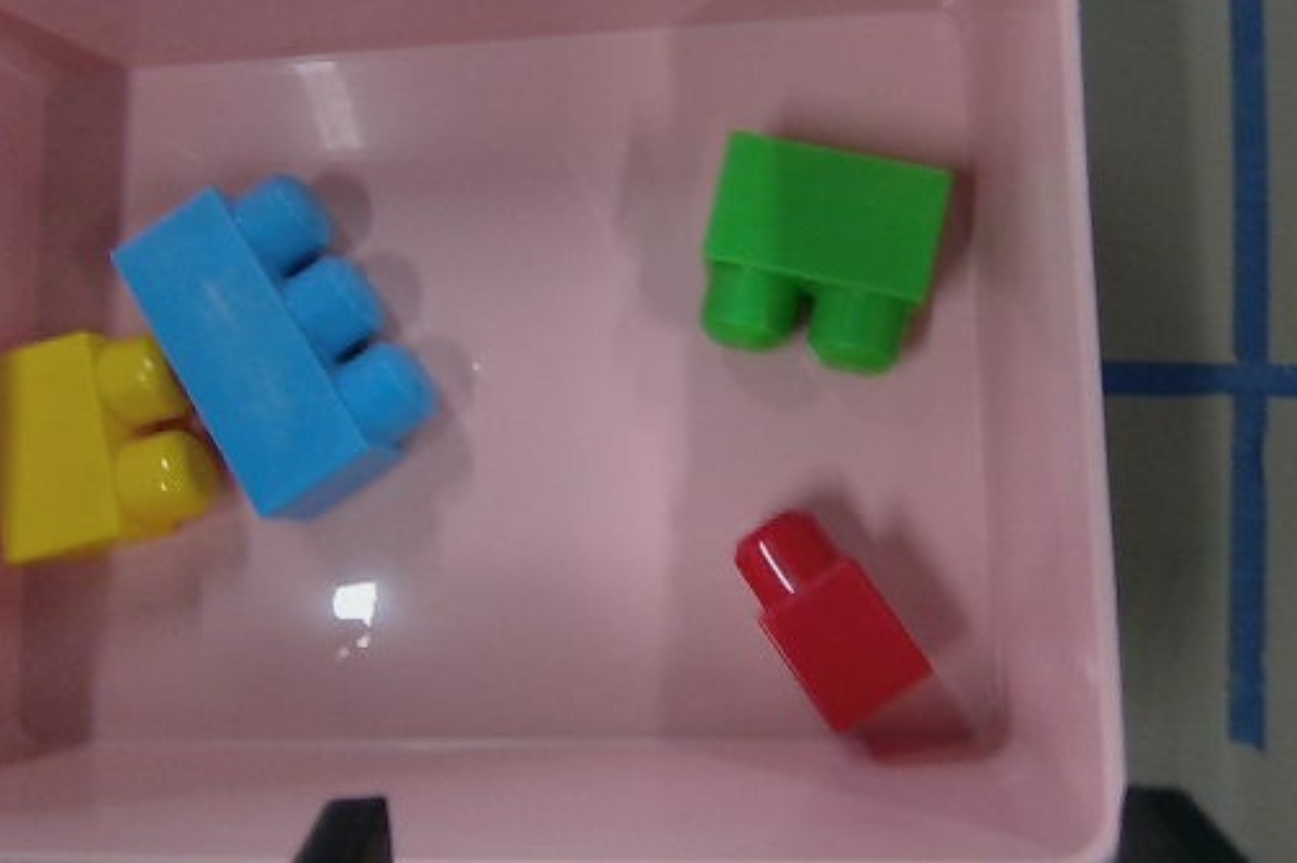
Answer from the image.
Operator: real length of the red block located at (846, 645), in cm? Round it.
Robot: 6 centimetres
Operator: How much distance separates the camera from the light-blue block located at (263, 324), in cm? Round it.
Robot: 35 centimetres
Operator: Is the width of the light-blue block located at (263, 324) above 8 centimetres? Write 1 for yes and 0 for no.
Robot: 0
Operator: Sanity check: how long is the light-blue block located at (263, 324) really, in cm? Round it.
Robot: 10 centimetres
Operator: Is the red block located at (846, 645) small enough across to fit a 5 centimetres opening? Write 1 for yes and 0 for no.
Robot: 1
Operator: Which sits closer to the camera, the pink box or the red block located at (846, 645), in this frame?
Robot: The red block
